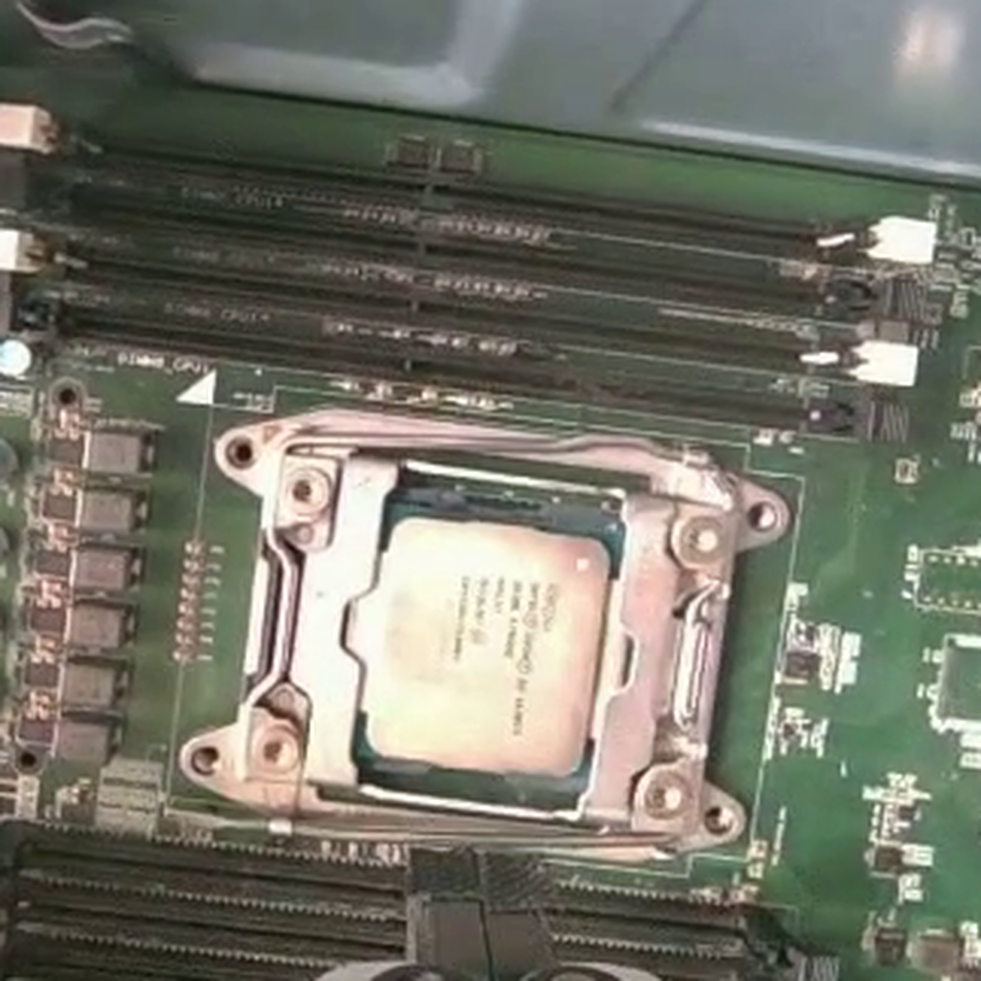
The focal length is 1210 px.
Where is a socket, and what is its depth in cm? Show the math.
Location: (296, 666)
Edges: (254, 607), (722, 658)
Span in the image = √((722 - 254)² + (658 - 607)²) = 471 px
Real span ≈ 8.4 cm
Depth = focal length × real span / span in the image = 1210 × 8.4 / 471 = 21.6 cm
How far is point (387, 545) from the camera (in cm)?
21.3
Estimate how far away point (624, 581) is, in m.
0.212
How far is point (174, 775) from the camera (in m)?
0.220
